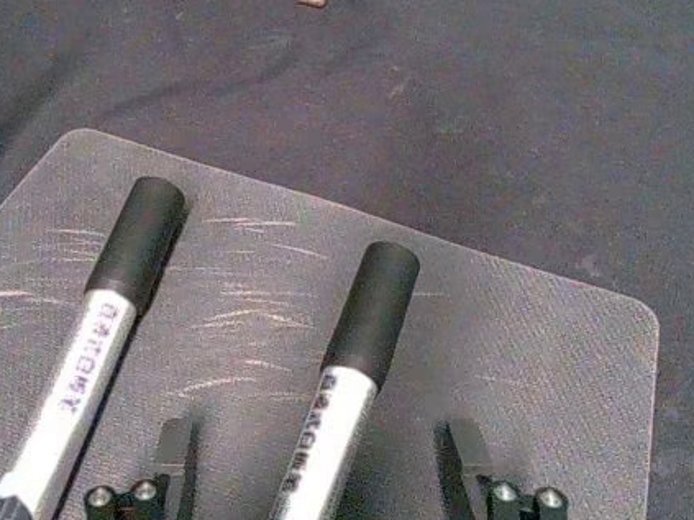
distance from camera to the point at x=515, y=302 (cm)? Maybe 22.3 cm.
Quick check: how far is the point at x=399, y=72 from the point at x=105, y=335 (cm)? It comes to 17.1 cm.
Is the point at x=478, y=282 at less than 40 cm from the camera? Yes.
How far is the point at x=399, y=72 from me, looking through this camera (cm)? Depth: 28.4 cm.
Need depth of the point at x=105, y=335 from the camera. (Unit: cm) 18.7 cm or so.
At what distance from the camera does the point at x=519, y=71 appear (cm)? Looks like 28.9 cm.
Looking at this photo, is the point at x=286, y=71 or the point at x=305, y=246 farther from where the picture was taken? Looks like the point at x=286, y=71.
